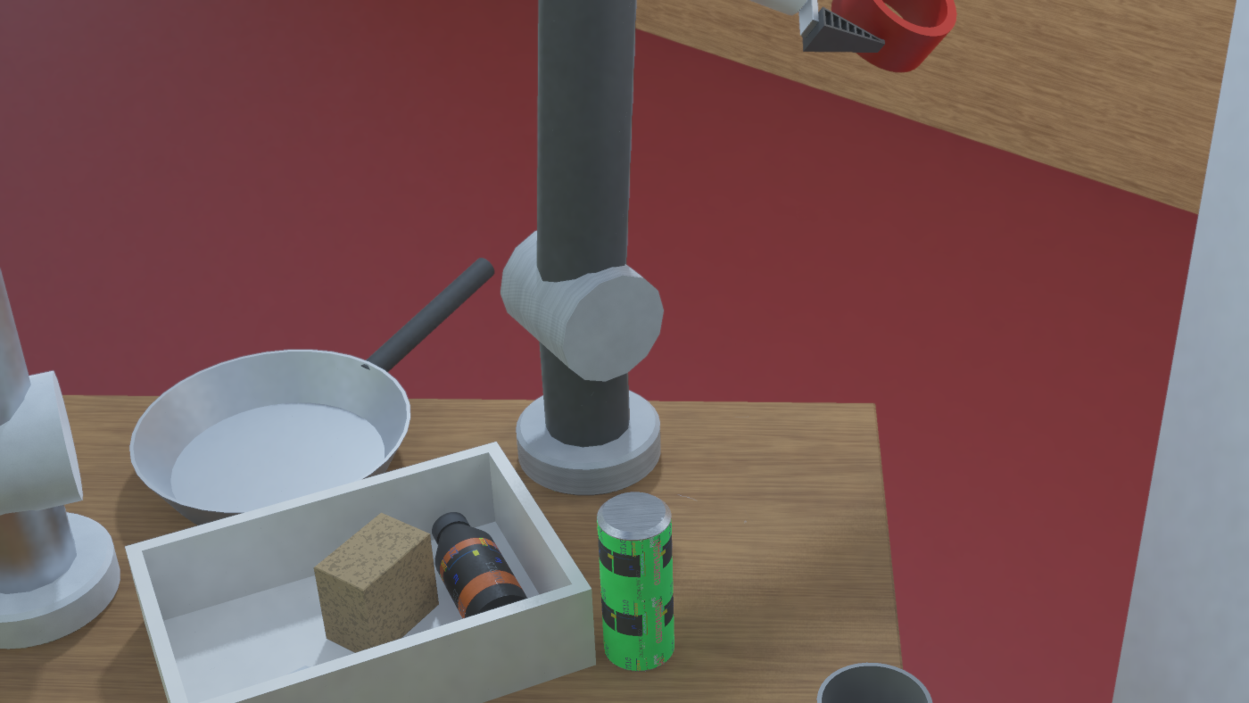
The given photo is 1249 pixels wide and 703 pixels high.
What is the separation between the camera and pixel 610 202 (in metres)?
1.29

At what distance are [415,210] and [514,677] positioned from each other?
2582 millimetres

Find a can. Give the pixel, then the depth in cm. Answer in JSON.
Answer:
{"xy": [636, 581], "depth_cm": 117.7}

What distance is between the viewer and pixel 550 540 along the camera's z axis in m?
1.25

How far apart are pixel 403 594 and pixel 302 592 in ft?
0.36

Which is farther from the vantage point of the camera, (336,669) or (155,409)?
(155,409)

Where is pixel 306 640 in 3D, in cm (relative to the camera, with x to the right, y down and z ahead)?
(-24.3, 22.1, 126.7)

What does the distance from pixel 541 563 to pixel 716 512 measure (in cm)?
18.4

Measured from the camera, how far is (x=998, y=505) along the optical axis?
2.76 m

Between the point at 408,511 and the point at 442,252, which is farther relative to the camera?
the point at 442,252

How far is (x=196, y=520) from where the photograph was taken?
1376mm

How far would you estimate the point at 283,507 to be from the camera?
50.75 inches

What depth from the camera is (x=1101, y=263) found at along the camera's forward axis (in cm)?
340.5

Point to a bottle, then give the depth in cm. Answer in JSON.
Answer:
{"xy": [473, 567], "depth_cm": 125.6}

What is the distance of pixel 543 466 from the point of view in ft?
4.60

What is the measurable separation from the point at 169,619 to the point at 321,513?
0.470 feet

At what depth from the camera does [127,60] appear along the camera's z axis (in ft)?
14.68

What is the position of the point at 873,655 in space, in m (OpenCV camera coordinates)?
(0.186, 0.227, 1.237)

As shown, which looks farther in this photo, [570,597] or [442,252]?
[442,252]
